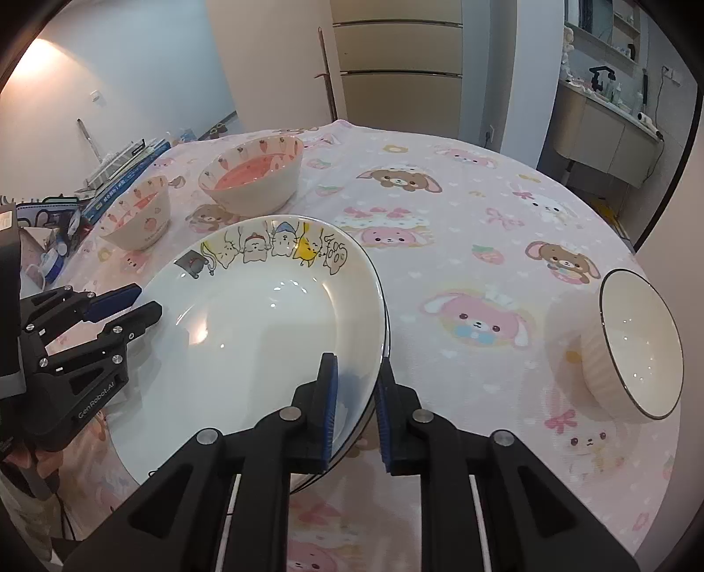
closest to cam between the surface at x=406, y=248 and the surface at x=442, y=194?
The surface at x=406, y=248.
closest to cam between the surface at x=397, y=164 and the surface at x=391, y=515?
The surface at x=391, y=515.
closest to cam between the surface at x=426, y=332 and the surface at x=151, y=150?
The surface at x=426, y=332.
Looking at this photo, what's the depth of the surface at x=361, y=400?
11.0 centimeters.
Please give distance of the surface at x=406, y=248 from the surface at x=151, y=150.
66.5 centimeters.
How far would I have to move to get from the surface at x=391, y=515 to the surface at x=397, y=164 in a straight line?
36.0 centimeters.
